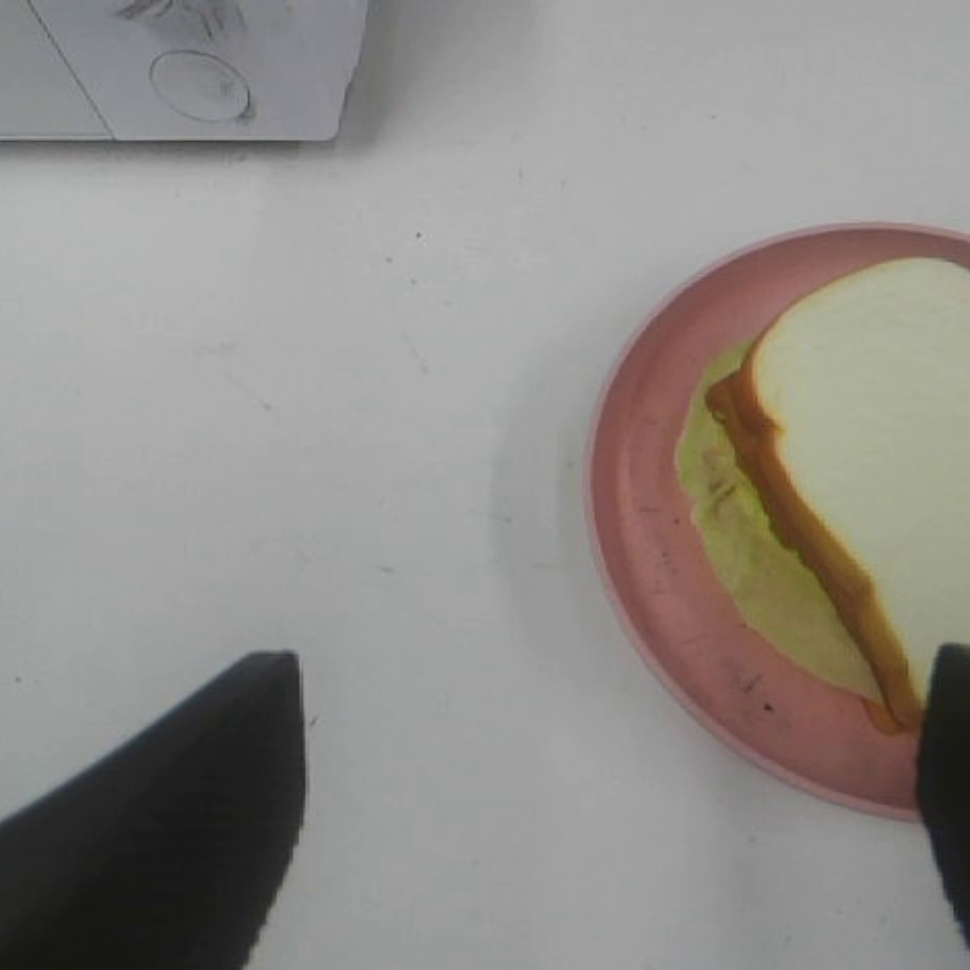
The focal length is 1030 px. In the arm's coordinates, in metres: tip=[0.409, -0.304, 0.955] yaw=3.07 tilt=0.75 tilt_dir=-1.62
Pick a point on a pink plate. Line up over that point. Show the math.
Pink plate: at (636, 516)
Spot straight below the gripper: (607, 815)
Offset right in the picture ≈ 0.010 m
Offset up in the picture ≈ 0.096 m
Picture right, in the arm's axes = (cos(yaw), sin(yaw)) = (cos(3.07), sin(3.07)) = (-0.997, 0.072)
Picture up, in the arm's axes = (-sin(yaw), cos(yaw)) = (-0.072, -0.997)
Move = offset right × picture right + offset up × picture up = 0.010 × (-0.997, 0.072) + 0.096 × (-0.072, -0.997) = (-0.017, -0.095) m
Goal = tip + move = (0.409, -0.304) + (-0.017, -0.095) = (0.392, -0.399) m
Length of the move = √((-0.017)² + (-0.095)²) = 0.097 m
Lined up already (within 0.02 m)? 0.097 ≥ 0.02, so no
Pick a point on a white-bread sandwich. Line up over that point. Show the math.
White-bread sandwich: at (964, 473)
Spot straight below the gripper: (607, 815)
Offset right in the picture ≈ 0.108 m
Offset up in the picture ≈ 0.094 m
Picture right, in the arm's axes = (cos(yaw), sin(yaw)) = (cos(3.07), sin(3.07)) = (-0.997, 0.072)
Picture up, in the arm's axes = (-sin(yaw), cos(yaw)) = (-0.072, -0.997)
Move = offset right × picture right + offset up × picture up = 0.108 × (-0.997, 0.072) + 0.094 × (-0.072, -0.997) = (-0.114, -0.086) m
Goal = tip + move = (0.409, -0.304) + (-0.114, -0.086) = (0.295, -0.390) m
Length of the move = √((-0.114)² + (-0.086)²) = 0.143 m
Lined up already (within 0.02 m)? 0.143 ≥ 0.02, so no
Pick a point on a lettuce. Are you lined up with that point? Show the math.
Lettuce: at (723, 486)
Spot straight below the gripper: (607, 815)
Offset right in the picture ≈ 0.039 m
Offset up in the picture ≈ 0.101 m
Picture right, in the arm's axes = (cos(yaw), sin(yaw)) = (cos(3.07), sin(3.07)) = (-0.997, 0.072)
Picture up, in the arm's axes = (-sin(yaw), cos(yaw)) = (-0.072, -0.997)
Move = offset right × picture right + offset up × picture up = 0.039 × (-0.997, 0.072) + 0.101 × (-0.072, -0.997) = (-0.046, -0.098) m
Goal = tip + move = (0.409, -0.304) + (-0.046, -0.098) = (0.363, -0.402) m
Length of the move = √((-0.046)² + (-0.098)²) = 0.108 m
Lined up (within 0.02 m)? 0.108 ≥ 0.02, so no
